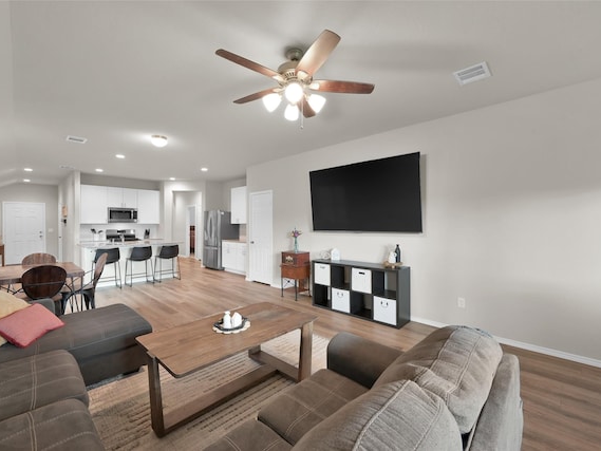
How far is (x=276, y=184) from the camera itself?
566cm

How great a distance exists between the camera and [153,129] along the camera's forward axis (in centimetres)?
374

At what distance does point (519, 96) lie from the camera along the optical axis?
2.95 m

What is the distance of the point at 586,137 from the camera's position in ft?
8.83

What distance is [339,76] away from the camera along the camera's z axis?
8.24ft

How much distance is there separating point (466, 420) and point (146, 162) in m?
6.47

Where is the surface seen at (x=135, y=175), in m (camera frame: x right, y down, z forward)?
(-4.51, -1.35, 7.49)

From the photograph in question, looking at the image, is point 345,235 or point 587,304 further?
point 345,235

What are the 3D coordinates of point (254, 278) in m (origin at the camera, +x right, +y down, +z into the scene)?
(-1.06, 1.19, 6.26)

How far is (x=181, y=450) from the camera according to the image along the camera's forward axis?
162 cm

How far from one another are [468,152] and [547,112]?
2.46 feet

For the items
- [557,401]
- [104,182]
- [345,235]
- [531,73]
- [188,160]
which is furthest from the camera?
[104,182]

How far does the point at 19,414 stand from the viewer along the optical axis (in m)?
1.29

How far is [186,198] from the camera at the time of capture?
9.93 meters

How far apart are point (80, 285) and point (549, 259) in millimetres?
5664

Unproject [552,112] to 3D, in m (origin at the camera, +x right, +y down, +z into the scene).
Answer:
(2.51, -1.13, 2.83)

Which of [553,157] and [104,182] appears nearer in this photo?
[553,157]

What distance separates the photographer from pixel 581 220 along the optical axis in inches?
107

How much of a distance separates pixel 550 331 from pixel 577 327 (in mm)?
203

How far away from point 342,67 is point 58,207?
1088cm

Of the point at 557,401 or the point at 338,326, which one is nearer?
the point at 557,401

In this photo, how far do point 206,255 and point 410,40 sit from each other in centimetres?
731

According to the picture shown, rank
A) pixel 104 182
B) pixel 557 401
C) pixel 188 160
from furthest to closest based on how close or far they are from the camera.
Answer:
pixel 104 182
pixel 188 160
pixel 557 401
